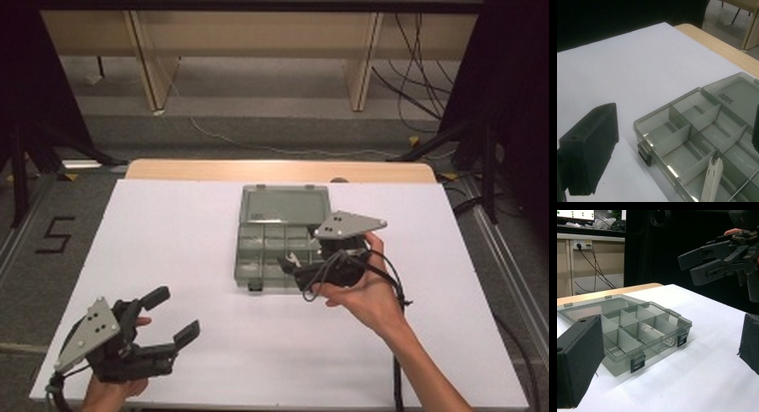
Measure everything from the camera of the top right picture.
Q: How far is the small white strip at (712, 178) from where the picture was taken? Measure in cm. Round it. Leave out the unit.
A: 21
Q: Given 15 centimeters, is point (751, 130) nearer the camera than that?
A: nope
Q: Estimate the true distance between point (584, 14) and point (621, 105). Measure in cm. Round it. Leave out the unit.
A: 47
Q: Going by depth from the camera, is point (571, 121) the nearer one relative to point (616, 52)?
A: yep
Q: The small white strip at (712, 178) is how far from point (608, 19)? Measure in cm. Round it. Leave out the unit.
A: 68
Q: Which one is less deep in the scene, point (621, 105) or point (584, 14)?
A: point (621, 105)
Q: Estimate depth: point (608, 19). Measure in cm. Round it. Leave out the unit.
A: 70
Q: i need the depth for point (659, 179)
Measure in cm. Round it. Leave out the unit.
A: 24
